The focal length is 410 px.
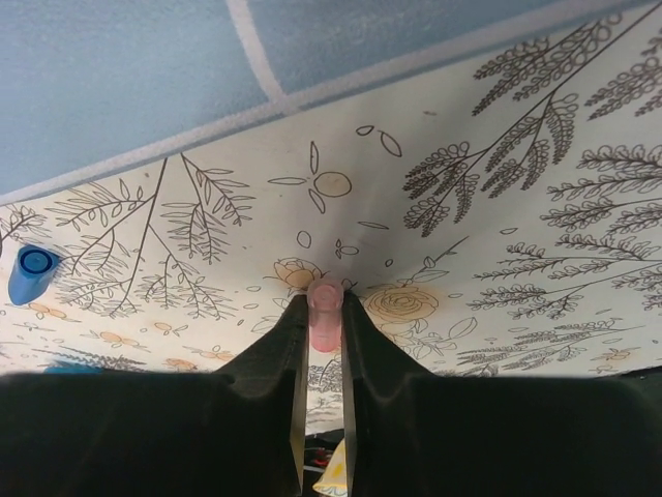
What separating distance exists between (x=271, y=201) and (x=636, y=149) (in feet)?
0.27

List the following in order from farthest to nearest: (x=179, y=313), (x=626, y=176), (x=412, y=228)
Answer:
(x=179, y=313), (x=412, y=228), (x=626, y=176)

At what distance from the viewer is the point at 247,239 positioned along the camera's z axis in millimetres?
124

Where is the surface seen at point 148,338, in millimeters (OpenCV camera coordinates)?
(-94, 44, 207)

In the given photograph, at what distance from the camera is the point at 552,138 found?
0.270 feet

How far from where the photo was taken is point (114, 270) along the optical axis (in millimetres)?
150

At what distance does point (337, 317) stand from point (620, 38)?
0.11 meters

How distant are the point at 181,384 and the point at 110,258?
0.13 metres

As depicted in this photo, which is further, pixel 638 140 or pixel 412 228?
pixel 412 228

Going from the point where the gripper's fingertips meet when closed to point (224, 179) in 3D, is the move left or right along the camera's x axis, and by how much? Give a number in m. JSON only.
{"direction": "left", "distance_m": 0.026}

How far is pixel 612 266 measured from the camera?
0.381 ft

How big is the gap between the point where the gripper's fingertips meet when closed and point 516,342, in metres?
0.08

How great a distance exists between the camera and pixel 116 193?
0.368 feet

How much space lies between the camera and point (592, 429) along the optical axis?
0.03 m

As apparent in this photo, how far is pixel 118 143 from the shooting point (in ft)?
0.25

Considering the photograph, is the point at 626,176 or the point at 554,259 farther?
the point at 554,259

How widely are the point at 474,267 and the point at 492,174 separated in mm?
39

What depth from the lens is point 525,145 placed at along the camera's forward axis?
8.5 centimetres

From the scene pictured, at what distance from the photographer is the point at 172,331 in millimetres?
197

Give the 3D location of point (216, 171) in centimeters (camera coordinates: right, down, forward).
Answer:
(-2.8, -2.0, 10.1)

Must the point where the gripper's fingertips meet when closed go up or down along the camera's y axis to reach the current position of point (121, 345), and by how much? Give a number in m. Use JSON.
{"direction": "down", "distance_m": 0.032}

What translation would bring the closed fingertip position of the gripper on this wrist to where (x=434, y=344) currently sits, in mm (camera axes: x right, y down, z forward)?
(46, 20, 26)

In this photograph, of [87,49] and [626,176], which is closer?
[87,49]

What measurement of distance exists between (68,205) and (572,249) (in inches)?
5.72

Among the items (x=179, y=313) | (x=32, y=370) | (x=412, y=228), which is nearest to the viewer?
(x=412, y=228)

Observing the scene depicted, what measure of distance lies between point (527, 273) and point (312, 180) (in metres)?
0.07

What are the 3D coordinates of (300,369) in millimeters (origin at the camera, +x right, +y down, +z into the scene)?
(-7, 27, 94)
